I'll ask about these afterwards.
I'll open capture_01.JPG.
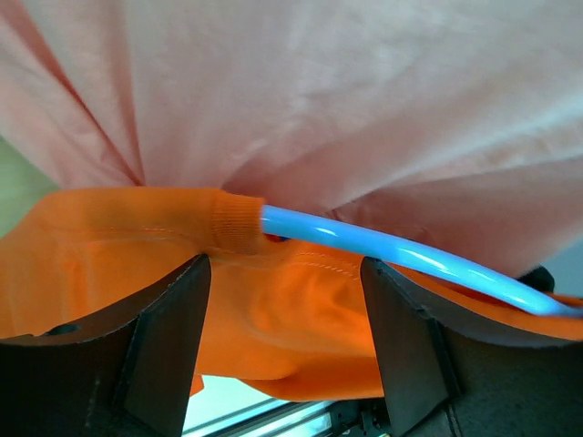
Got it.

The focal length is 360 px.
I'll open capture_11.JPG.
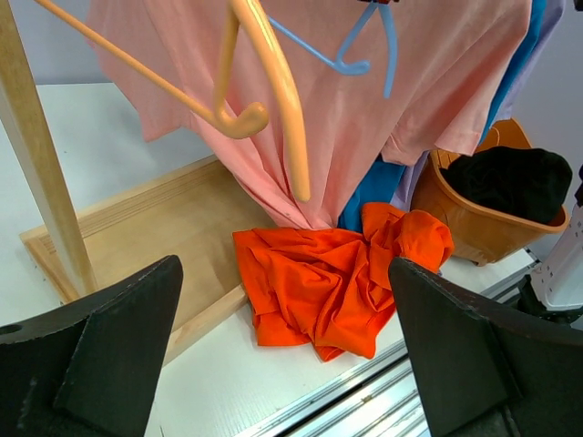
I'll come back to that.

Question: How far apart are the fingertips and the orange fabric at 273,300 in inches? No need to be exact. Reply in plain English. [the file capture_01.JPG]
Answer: Estimated at 2 inches.

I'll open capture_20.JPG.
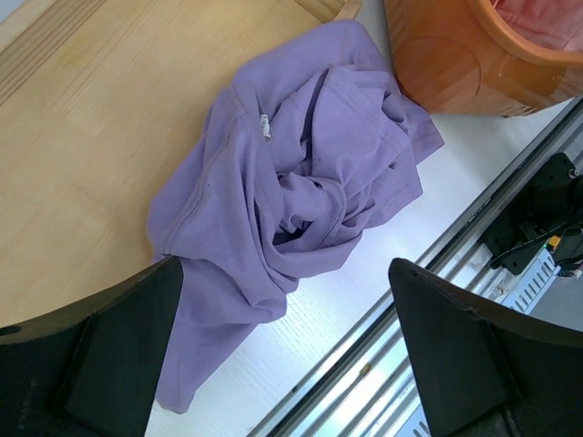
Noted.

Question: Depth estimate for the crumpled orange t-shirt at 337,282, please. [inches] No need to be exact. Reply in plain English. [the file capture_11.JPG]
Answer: Depth: 19 inches.

